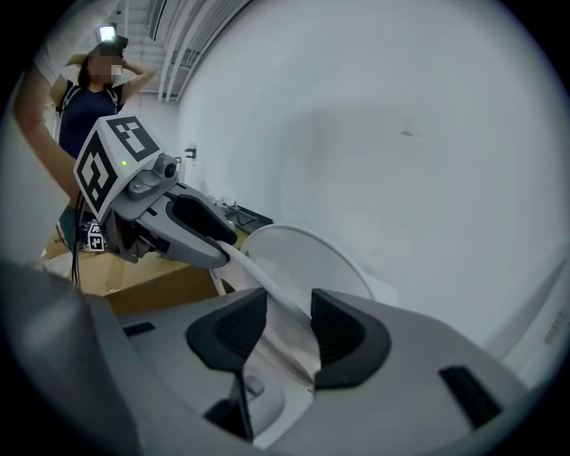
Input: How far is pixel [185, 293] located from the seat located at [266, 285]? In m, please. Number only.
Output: 0.408
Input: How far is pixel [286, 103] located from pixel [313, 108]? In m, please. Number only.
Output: 0.132
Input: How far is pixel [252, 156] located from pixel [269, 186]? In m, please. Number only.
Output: 0.190
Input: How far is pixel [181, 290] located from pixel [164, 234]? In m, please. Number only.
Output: 0.373
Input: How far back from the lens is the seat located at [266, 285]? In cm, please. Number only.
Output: 10.7
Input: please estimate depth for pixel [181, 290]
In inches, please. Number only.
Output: 12.5
